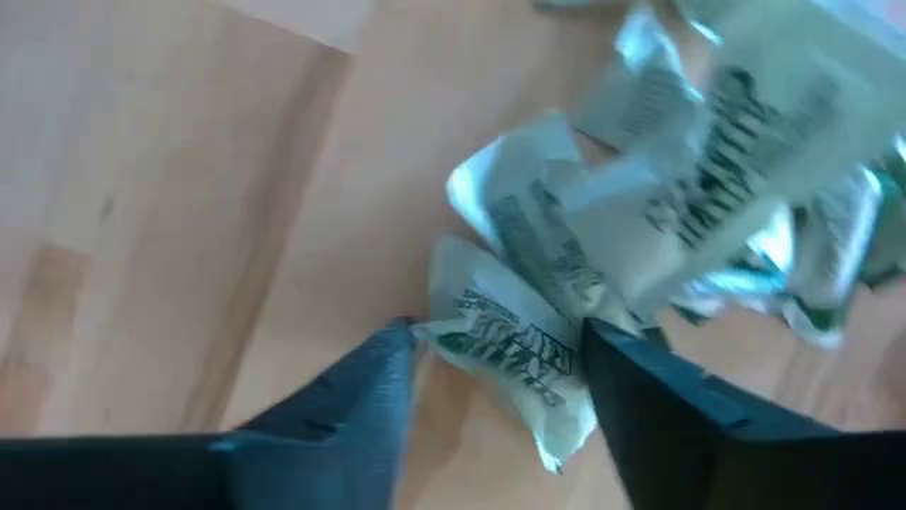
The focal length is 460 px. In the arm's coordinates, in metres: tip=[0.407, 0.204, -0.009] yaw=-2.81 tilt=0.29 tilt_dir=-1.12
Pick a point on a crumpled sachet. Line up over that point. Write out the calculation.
Crumpled sachet: at (513, 359)
Going straight down, the gripper lands at: (504, 335)
Error right in the image ≈ 0.001 m
Error up in the image ≈ 0.000 m
Image right, in the arm's axes = (cos(yaw), sin(yaw)) = (cos(-2.81), sin(-2.81)) = (-0.946, -0.326)
Image up, in the arm's axes = (-sin(yaw), cos(yaw)) = (0.326, -0.946)
Move = error right · image right + error up · image up = 0.001 · (-0.946, -0.326) + 0.000 · (0.326, -0.946) = (-0.001, 0.000) m
Target = tip + move = (0.407, 0.204) + (-0.001, 0.000) = (0.406, 0.204) m
Length of the move = √((-0.001)² + 0.000²) = 0.001 m
Lined up already (within 0.02 m)? 0.001 < 0.02, so yes
